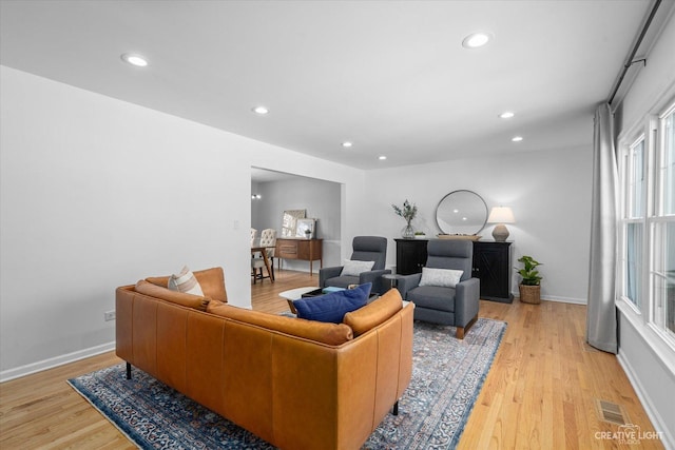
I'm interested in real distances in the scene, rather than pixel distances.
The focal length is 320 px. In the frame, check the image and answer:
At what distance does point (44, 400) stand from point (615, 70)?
4725 mm

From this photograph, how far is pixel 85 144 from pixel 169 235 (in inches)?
43.7

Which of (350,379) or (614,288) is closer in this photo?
(350,379)

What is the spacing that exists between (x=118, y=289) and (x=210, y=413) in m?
1.18

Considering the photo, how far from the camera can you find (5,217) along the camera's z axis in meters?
2.42

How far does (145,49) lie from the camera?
2.12 meters

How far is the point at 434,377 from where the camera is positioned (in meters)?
2.47

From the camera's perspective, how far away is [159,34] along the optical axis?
1956 millimetres

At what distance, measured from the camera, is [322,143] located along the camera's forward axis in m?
4.55

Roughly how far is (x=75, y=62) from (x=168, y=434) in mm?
2635

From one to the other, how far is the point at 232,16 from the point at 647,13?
229 centimetres

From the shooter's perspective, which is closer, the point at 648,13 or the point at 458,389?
the point at 648,13

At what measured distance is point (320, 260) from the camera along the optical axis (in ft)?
25.9

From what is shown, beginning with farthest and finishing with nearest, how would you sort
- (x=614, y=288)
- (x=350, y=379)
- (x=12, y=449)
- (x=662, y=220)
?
1. (x=614, y=288)
2. (x=662, y=220)
3. (x=12, y=449)
4. (x=350, y=379)

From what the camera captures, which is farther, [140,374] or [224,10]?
[140,374]

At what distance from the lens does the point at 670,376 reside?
168 centimetres

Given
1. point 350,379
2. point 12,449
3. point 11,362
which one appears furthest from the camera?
point 11,362

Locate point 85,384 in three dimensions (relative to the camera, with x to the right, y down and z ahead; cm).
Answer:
(-188, 119, 236)

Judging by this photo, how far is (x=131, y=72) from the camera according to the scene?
2.47 meters

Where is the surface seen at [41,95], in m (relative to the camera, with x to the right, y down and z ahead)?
(-2.42, -1.06, 2.58)

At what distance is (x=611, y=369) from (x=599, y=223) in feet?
4.24

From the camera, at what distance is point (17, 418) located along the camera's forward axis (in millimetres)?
1978

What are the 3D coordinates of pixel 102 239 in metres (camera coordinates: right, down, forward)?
(-2.17, 0.14, 2.92)
